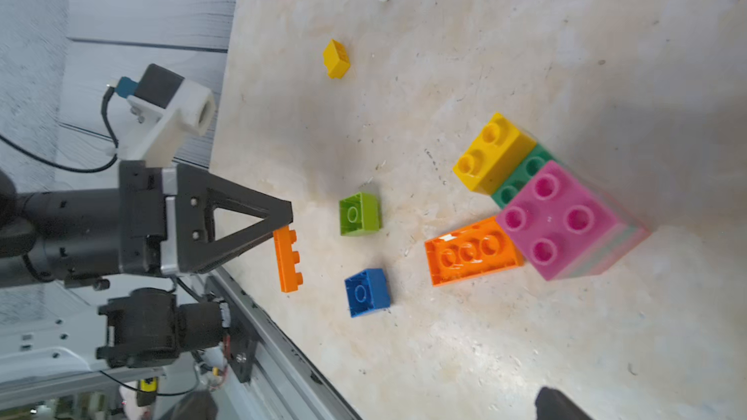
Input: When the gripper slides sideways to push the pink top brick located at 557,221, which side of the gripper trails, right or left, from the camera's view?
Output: left
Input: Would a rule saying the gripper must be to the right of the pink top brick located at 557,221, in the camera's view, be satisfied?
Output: no
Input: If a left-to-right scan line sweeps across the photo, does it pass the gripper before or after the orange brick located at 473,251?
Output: before
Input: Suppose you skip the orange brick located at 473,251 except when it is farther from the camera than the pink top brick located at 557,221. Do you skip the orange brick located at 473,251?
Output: no
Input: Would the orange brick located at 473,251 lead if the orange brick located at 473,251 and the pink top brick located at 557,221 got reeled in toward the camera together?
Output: no
